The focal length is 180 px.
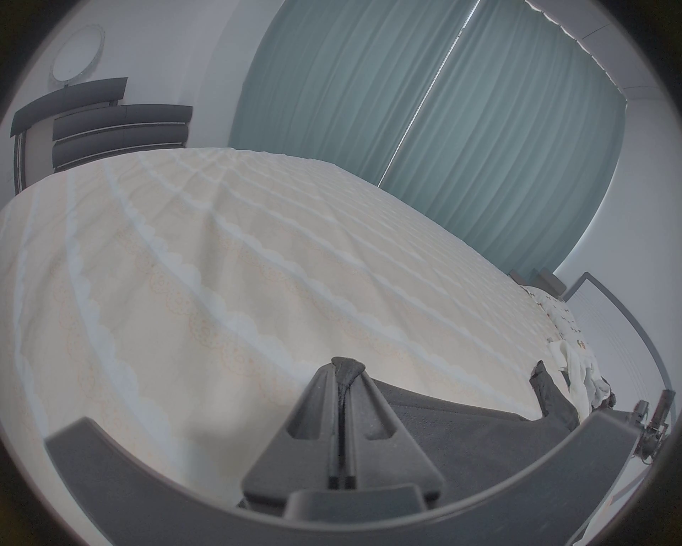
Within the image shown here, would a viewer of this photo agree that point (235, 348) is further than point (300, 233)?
No

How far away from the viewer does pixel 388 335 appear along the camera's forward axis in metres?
0.16

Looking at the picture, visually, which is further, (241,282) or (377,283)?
(377,283)

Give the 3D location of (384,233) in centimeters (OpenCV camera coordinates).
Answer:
(9.2, -8.3, 37.2)

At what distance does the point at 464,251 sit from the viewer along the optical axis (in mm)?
690

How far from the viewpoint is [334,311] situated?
157 millimetres

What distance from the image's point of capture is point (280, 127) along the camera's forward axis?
1295 millimetres

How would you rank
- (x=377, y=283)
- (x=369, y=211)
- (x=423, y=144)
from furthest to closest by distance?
(x=423, y=144) → (x=369, y=211) → (x=377, y=283)

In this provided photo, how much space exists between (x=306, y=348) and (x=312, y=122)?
5.479 ft

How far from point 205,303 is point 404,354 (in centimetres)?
16.6

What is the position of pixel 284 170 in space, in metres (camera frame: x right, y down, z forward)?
(-0.159, -0.294, 0.470)

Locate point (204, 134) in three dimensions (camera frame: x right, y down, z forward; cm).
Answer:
(-126.6, -129.1, 121.0)

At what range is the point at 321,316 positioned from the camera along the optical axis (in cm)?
14.8

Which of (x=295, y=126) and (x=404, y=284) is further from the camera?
(x=295, y=126)

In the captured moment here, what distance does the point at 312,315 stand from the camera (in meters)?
0.14

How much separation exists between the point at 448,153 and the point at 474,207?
43.1 cm

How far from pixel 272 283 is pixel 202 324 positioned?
6.6cm

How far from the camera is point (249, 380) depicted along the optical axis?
3.52 inches

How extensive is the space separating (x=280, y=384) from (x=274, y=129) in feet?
6.20

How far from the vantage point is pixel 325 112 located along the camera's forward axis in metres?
1.14

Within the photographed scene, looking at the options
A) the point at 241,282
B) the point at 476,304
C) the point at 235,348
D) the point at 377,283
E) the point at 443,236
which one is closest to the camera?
the point at 235,348

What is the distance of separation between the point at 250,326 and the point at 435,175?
4.727ft

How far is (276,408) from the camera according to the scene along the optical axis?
8.4cm
